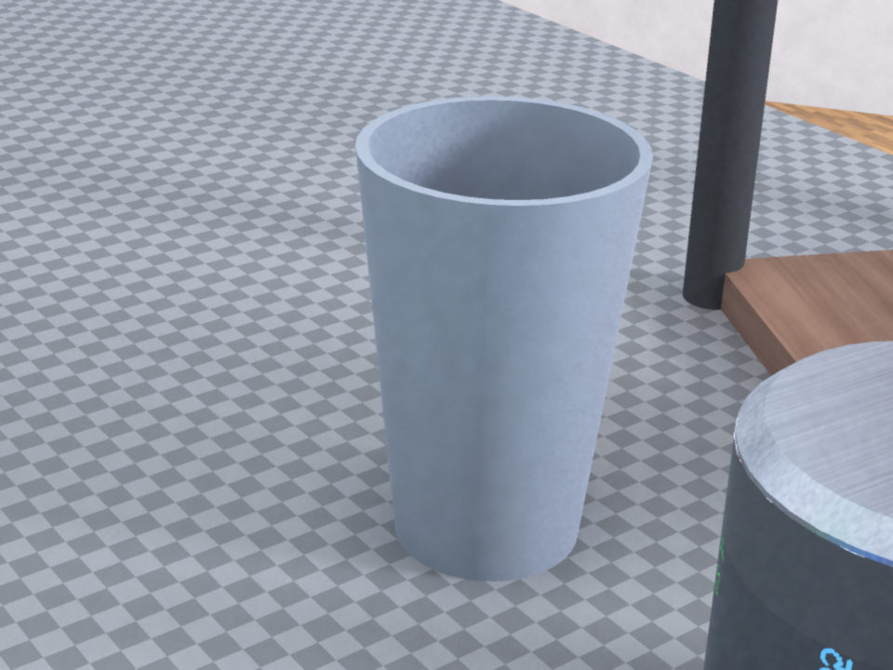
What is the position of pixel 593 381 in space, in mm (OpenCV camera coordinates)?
(36, 11, 387)

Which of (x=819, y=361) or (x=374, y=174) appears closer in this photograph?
(x=819, y=361)

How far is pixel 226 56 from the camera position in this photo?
2.545ft

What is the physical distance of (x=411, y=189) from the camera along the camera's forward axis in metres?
0.353

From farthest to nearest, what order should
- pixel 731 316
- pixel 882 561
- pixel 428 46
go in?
pixel 428 46, pixel 731 316, pixel 882 561

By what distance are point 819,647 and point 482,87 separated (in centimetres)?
53.8

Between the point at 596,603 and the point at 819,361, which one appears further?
the point at 596,603

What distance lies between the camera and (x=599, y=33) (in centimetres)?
313.7

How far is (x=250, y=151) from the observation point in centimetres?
66.6

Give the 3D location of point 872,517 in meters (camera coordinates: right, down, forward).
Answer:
(0.060, 0.026, 0.223)

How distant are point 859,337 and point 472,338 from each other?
184 millimetres

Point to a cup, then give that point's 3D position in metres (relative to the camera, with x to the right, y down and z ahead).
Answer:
(496,317), at (0.011, -0.004, 0.363)

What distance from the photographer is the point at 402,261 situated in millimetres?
366

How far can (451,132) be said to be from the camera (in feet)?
1.337

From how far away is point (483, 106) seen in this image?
1.335 feet

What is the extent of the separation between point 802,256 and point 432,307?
228mm

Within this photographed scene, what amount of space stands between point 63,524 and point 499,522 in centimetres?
11.9

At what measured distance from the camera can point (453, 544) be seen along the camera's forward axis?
40.3 centimetres
